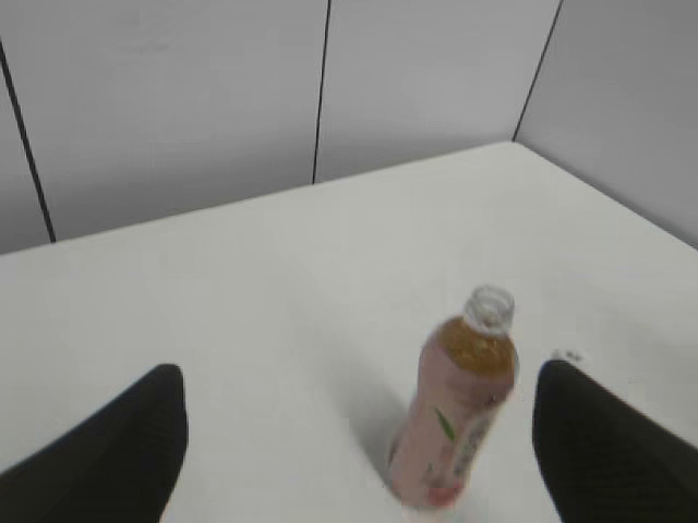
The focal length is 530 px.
The scene depth at the point at (430, 303) is 61.4 centimetres.
Given the point at (466, 21) and the point at (348, 452), the farther one from the lens is the point at (466, 21).
In camera coordinates, the point at (212, 403) has a depth of 47.0 centimetres.
